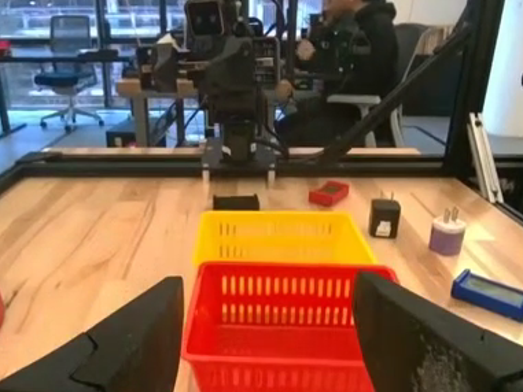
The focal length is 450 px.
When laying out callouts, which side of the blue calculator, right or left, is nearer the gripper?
left
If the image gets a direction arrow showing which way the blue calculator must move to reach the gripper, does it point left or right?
left
